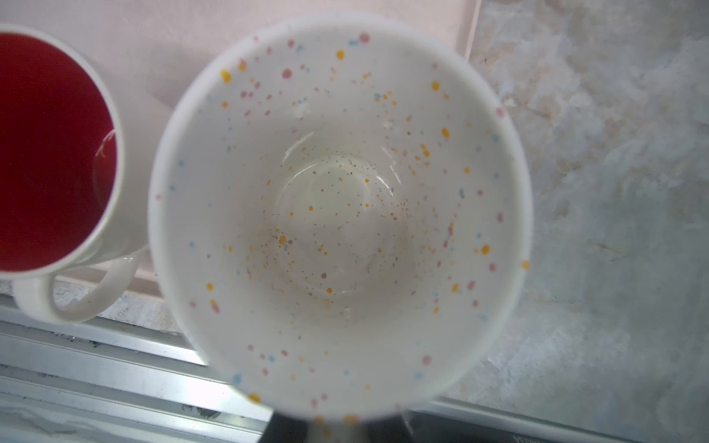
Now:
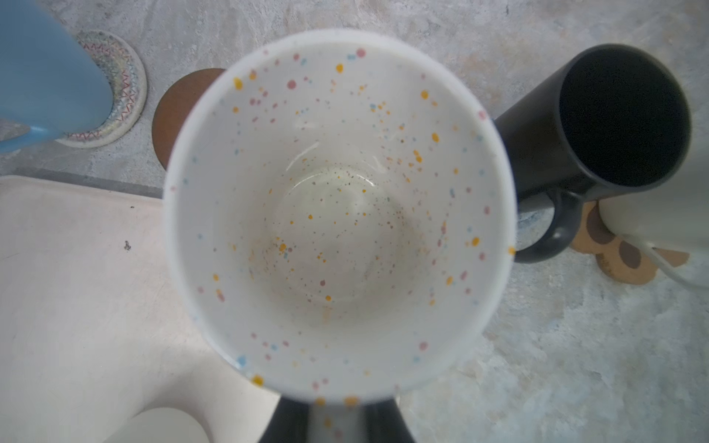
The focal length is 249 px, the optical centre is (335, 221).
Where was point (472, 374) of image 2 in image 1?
[547, 115]
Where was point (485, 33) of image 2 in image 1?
out of view
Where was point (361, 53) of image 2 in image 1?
moved
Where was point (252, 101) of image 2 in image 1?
moved
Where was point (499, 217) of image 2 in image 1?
moved
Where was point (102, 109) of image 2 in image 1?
out of view
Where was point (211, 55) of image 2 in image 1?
out of view
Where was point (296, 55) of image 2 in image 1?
moved
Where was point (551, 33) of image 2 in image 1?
out of view
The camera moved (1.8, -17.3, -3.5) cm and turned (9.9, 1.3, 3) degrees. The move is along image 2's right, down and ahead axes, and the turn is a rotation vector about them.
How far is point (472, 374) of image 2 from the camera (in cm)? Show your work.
Match in image 1: (547, 115)
Lens distortion: small, but non-square pixels can throw off triangulation
Estimated depth ≈ 22.0 cm
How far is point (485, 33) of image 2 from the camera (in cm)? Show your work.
Match in image 1: out of view, so can't triangulate
Estimated depth ≈ 25.6 cm
